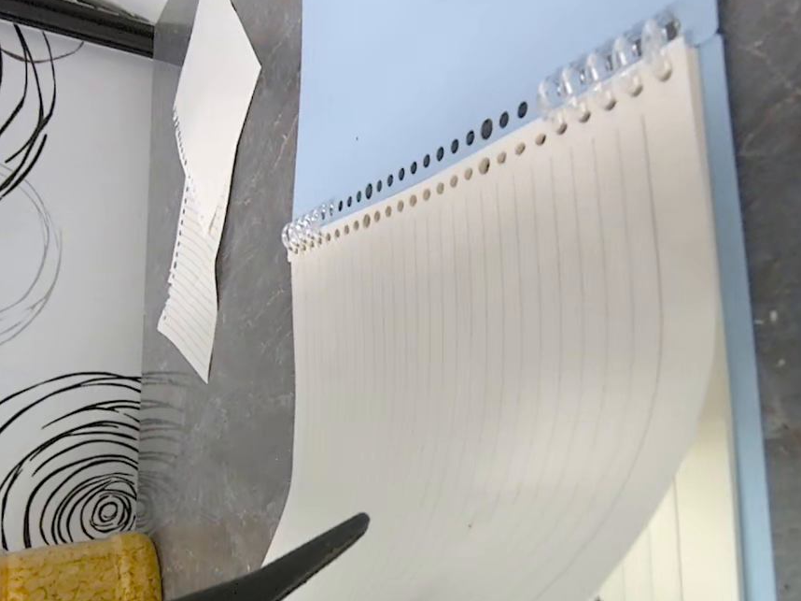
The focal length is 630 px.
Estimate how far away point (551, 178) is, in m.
0.200
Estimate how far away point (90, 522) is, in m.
0.712
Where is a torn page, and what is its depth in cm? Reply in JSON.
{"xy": [218, 75], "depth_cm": 51.8}
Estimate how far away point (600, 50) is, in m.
0.188
